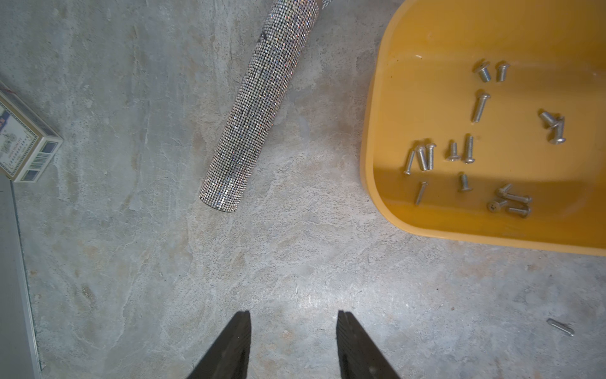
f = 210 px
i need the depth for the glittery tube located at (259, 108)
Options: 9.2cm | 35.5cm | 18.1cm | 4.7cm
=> 18.1cm
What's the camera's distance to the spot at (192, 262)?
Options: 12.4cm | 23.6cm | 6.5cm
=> 23.6cm
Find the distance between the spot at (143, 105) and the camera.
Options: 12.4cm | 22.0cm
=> 22.0cm
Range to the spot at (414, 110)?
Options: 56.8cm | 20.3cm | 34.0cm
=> 20.3cm
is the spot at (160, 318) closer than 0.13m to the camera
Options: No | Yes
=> No
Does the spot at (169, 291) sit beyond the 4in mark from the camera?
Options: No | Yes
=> Yes
